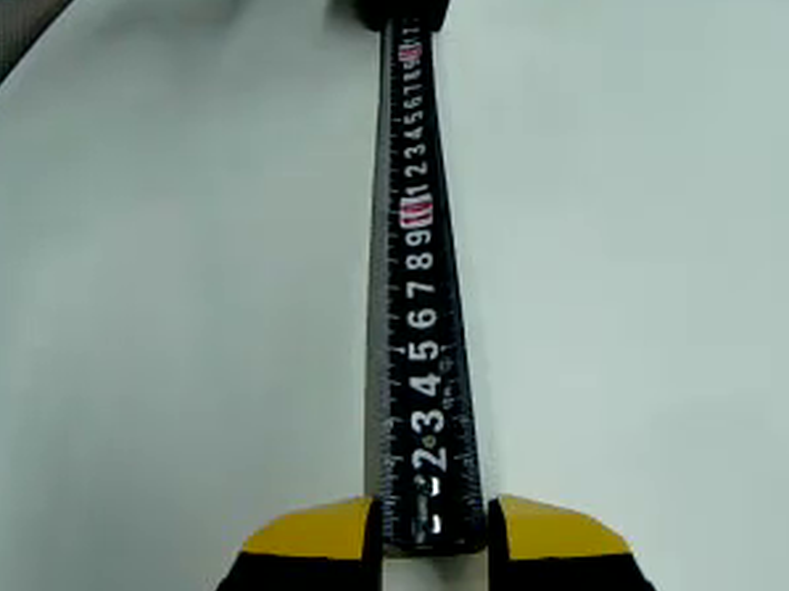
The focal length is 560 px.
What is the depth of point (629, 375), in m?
0.154
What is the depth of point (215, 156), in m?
0.202
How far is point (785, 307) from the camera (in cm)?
17.3
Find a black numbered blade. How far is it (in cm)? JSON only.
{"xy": [428, 449], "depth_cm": 12.6}
